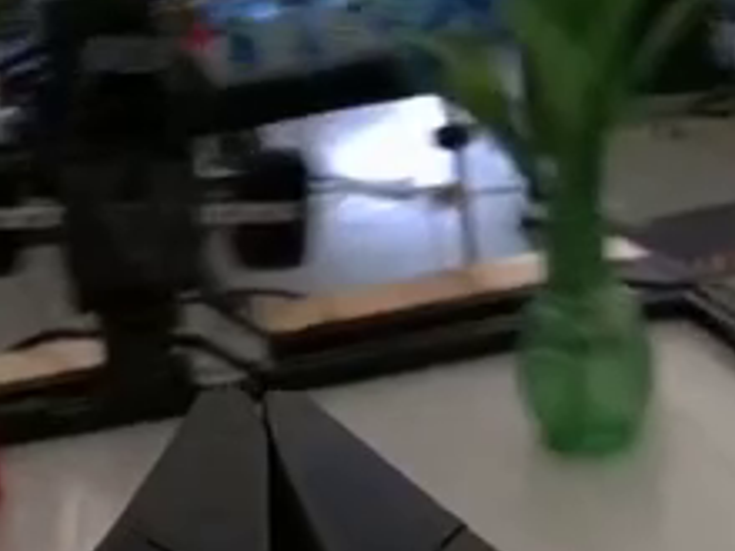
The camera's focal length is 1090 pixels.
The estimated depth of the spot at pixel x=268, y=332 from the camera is 0.80 m.
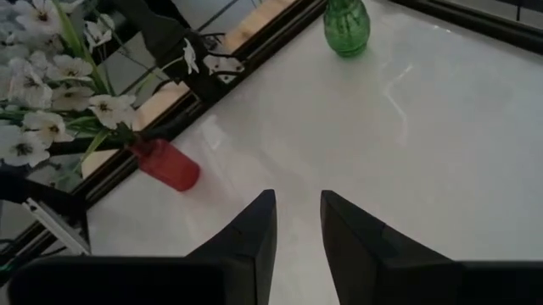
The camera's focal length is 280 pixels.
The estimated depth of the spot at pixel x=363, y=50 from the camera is 0.47 m.
